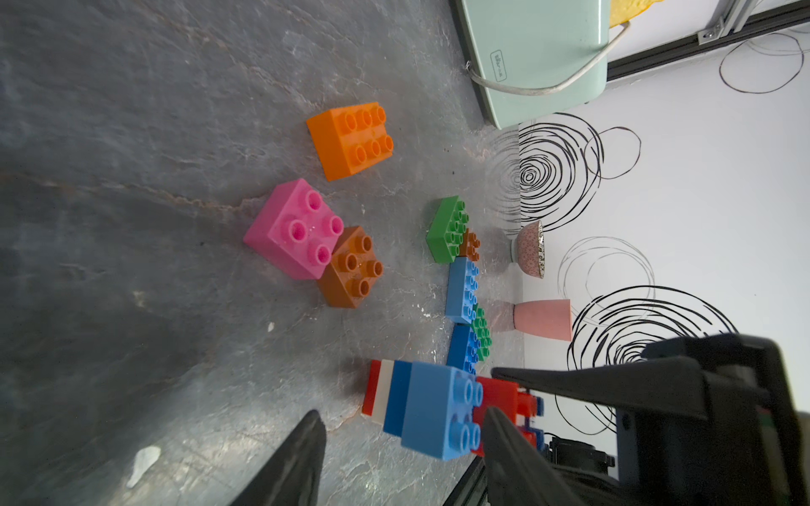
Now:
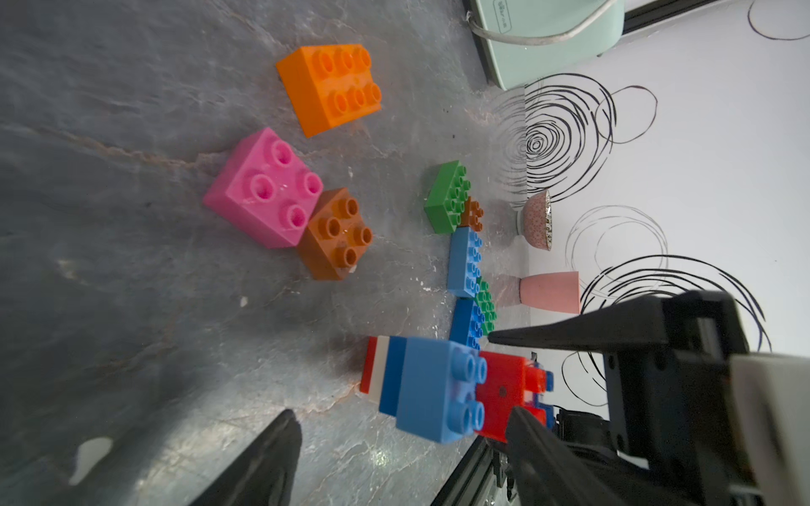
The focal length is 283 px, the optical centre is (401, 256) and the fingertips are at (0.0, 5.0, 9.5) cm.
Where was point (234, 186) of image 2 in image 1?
[274, 229]
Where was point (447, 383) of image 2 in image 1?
[449, 404]
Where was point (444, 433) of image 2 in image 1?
[445, 451]
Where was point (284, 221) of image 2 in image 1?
[312, 258]
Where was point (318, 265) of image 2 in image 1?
[334, 294]
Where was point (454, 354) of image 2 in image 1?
[455, 379]
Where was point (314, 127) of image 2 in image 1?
[336, 174]
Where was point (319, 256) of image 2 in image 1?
[337, 286]
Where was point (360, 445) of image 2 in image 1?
[364, 465]
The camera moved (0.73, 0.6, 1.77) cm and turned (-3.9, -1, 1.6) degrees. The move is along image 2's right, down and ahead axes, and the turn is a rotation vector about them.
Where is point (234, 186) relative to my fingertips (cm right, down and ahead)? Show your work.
Same point in image 1: (274, 229)
Lens distortion: small
Corrected for the turn = (274, 229) rotated by (3.9, 1, -1.6) degrees = (278, 213)
Shift in x = 278 - 234 = 44 px
Pixels from centre = 278 - 401 = -123 px
Depth = (focal length · move right - pixels from centre · move ahead) / shift = (283 · 0.73 - (-123) · 1.77) / 44 = (206.59 - (-217.71)) / 44 = 424.3 / 44 = 9.6 cm
Right of the camera ≈ -5.7 cm
Down from the camera ≈ -2.2 cm
From the fingertips = (right, down, depth) - fingertips = (-5.7, -2.2, 9.6) - (0.0, 5.0, 9.5) = (-5.7, -7.2, 0.1) cm
Would closing now pinch that exact spot? no
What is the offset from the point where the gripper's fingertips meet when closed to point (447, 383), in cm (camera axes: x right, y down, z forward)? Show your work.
Same point in image 1: (449, 404)
Lens distortion: small
Corrected for the turn = (449, 404) rotated by (3.9, 1, -1.6) degrees = (456, 379)
Shift in x = 456 - 447 = 9 px, too small to triangulate
Depth ≈ 10.3 cm
Right of the camera ≈ 1.7 cm
Down from the camera ≈ 4.3 cm
From the fingertips = (right, down, depth) - fingertips = (1.7, 4.3, 10.3) - (0.0, 5.0, 9.5) = (1.7, -0.7, 0.8) cm
Would closing now pinch that exact spot? maybe
